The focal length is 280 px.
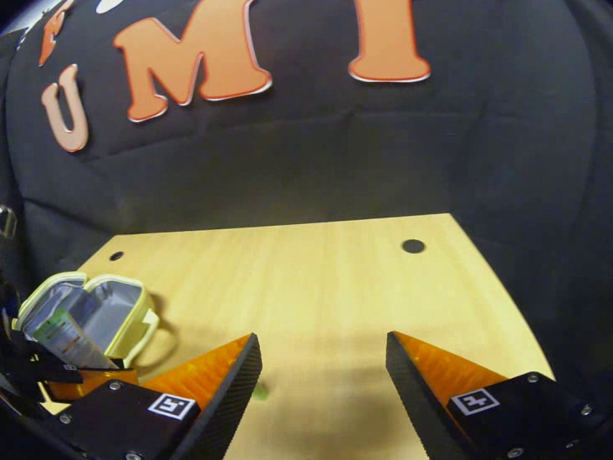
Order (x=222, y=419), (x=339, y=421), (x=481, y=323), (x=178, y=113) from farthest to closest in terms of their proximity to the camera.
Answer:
(x=178, y=113)
(x=481, y=323)
(x=339, y=421)
(x=222, y=419)

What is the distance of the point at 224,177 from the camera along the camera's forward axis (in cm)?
63.8

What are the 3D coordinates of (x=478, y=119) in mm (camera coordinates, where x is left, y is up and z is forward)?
(-392, 286, 475)

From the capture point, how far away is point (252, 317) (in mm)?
457

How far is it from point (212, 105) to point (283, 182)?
0.877 ft

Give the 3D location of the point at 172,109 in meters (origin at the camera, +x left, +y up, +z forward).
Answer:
(0.308, 0.309, 0.502)

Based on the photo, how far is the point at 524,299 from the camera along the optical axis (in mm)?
677

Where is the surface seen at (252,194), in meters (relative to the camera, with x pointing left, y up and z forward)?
(0.138, 0.102, 0.670)

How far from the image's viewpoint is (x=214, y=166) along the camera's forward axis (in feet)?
2.018

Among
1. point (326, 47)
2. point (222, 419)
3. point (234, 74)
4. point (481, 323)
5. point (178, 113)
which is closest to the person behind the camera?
point (222, 419)

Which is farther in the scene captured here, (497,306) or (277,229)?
(277,229)

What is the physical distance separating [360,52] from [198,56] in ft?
1.080

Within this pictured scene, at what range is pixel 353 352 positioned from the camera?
1.201ft

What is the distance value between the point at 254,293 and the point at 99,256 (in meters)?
0.640

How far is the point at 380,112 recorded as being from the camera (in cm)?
50.0

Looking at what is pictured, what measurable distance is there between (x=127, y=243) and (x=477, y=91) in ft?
3.641

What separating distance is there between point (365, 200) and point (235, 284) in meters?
0.385

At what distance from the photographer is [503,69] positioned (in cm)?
37.1

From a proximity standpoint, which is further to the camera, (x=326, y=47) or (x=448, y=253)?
(x=448, y=253)

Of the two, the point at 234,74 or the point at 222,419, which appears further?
the point at 234,74

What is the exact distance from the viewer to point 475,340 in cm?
33.3

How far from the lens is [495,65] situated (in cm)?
37.2

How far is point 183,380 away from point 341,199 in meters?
0.609
